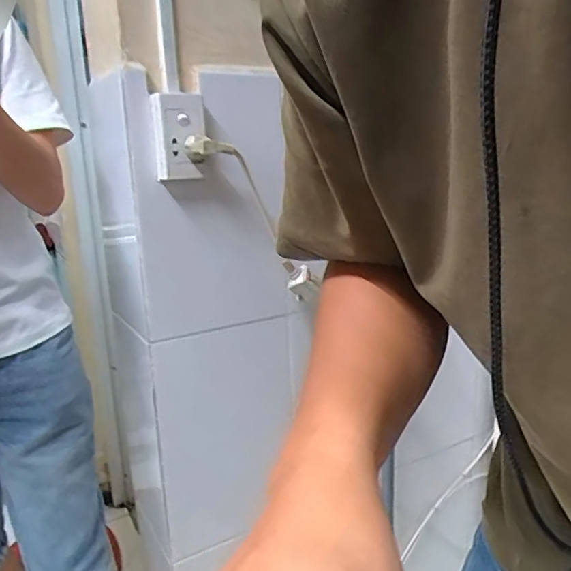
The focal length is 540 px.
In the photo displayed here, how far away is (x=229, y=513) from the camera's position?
38.58 inches

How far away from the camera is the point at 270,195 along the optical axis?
32.89 inches

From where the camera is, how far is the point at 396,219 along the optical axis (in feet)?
0.944

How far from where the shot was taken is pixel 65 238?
131.4cm

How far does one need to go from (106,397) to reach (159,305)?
87.0 centimetres

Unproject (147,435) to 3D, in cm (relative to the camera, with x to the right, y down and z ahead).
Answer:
(-44.4, 48.4, 175.2)

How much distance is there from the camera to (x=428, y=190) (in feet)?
0.898

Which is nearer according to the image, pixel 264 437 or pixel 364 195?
pixel 364 195

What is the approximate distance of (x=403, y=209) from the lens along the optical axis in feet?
0.925

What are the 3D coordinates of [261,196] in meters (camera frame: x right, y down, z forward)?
(-0.036, -0.135, 0.827)

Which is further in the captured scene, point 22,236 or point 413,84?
point 22,236

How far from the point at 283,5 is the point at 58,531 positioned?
0.825 metres

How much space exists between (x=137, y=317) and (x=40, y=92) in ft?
2.599

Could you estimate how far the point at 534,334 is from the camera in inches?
10.04

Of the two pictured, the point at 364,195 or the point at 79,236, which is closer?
the point at 364,195

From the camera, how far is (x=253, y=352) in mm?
972

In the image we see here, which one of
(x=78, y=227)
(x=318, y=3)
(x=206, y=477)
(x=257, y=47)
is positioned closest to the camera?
(x=318, y=3)

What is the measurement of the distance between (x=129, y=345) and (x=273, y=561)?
4.918ft

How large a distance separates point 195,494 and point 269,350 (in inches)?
10.89

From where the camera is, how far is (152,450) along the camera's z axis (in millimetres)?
1766

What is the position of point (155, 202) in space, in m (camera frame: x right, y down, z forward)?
(-0.182, -0.117, 0.764)

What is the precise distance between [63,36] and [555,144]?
113.5 centimetres

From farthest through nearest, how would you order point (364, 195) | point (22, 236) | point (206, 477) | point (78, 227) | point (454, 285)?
point (78, 227) > point (206, 477) > point (22, 236) > point (364, 195) > point (454, 285)
